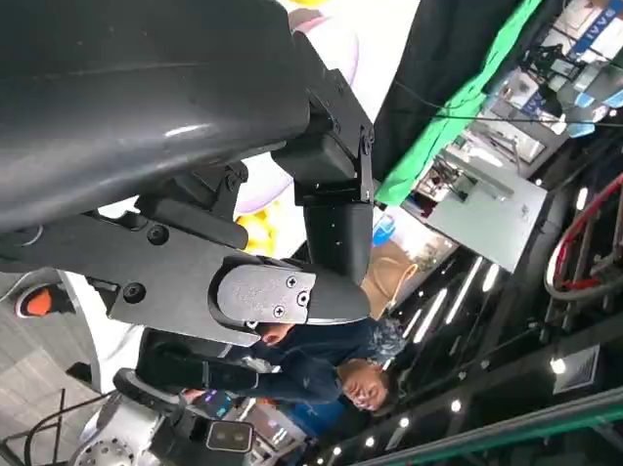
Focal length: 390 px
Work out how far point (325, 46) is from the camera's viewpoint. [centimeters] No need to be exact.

33 cm

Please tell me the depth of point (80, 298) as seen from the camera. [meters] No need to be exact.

0.28 m

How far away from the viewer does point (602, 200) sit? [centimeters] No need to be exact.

359 cm

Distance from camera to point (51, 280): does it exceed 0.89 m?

Yep

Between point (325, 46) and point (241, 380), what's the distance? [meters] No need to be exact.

0.37 m

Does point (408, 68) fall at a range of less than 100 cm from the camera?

Yep

